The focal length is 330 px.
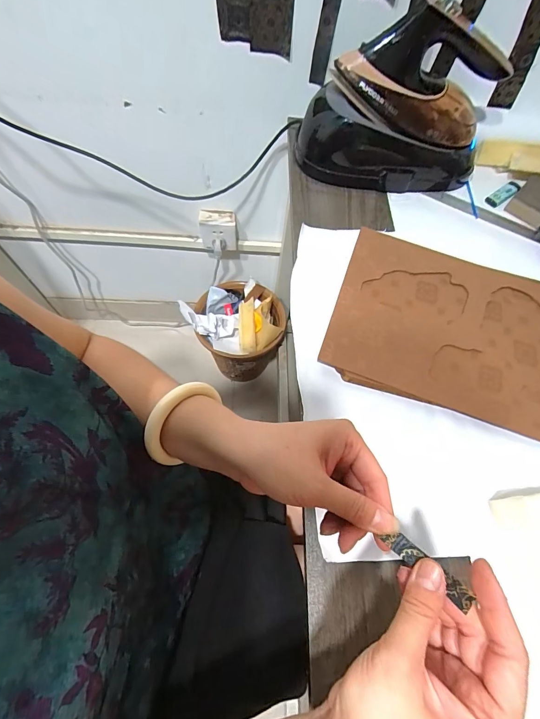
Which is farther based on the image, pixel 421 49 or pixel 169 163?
pixel 169 163

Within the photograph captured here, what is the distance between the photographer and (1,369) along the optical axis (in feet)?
0.65

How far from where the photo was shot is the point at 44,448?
20.4 cm

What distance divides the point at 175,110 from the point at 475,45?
1.604ft

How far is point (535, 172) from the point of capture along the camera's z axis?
0.58 metres

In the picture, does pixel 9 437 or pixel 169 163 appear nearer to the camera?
pixel 9 437

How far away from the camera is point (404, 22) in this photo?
43.8 cm

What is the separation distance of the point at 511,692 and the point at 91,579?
24.2 cm

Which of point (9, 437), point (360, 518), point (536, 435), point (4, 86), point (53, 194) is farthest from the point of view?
point (53, 194)

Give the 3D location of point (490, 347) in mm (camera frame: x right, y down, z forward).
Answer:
(287, -15, 426)

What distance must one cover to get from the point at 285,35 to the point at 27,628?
0.73 metres

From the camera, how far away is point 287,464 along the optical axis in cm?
22.5

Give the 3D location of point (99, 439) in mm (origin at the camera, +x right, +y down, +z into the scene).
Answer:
(-123, 58, 242)

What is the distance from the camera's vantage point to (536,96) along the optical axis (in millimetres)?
590

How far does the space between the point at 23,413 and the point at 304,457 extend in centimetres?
17.6

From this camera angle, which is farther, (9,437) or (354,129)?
(354,129)

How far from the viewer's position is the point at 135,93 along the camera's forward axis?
60.3 centimetres

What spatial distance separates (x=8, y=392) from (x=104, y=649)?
0.560 feet

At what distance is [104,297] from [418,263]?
3.254 ft

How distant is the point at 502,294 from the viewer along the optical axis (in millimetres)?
466

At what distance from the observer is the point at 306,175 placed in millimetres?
572

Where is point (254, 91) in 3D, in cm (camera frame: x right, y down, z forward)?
(-2.7, -48.0, 61.4)

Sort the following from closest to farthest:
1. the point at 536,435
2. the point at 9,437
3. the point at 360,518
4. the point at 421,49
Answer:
the point at 9,437
the point at 360,518
the point at 536,435
the point at 421,49
